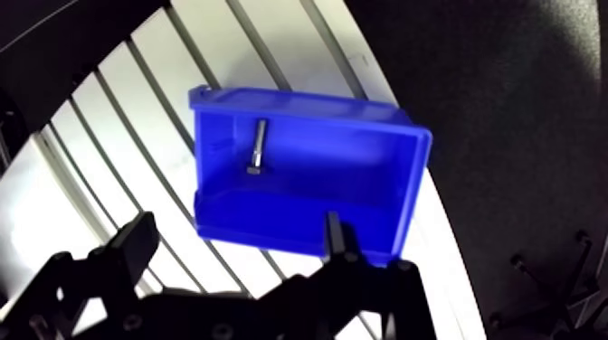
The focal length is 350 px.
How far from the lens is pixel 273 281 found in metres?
0.357

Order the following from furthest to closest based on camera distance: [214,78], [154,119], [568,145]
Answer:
1. [568,145]
2. [154,119]
3. [214,78]

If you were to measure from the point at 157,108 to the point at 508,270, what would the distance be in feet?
5.367

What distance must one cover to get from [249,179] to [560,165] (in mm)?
1425

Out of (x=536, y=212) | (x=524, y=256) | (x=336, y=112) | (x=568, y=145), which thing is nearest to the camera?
(x=336, y=112)

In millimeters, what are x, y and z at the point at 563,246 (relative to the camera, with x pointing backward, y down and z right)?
(-1294, 323, 1266)

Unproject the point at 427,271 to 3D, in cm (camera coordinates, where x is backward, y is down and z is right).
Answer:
(-32.5, 9.3, 12.8)

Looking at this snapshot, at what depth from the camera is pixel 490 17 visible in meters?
0.983

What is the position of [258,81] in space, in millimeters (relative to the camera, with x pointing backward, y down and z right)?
(-270, -78, -34)

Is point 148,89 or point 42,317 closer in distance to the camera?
point 42,317

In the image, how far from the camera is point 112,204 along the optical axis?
343 mm

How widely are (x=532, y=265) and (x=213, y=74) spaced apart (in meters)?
1.683

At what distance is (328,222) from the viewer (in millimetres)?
153

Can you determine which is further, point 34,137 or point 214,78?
point 34,137

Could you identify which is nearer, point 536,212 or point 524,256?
point 536,212

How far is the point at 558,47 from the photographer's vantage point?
38.11 inches

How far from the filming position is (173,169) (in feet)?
1.030

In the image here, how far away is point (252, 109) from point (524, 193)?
141.4 centimetres

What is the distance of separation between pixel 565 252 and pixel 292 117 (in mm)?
1749

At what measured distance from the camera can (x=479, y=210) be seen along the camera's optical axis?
1.289 meters

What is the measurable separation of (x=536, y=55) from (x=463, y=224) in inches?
29.40

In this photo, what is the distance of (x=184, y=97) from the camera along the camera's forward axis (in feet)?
0.928

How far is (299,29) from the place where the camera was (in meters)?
0.248
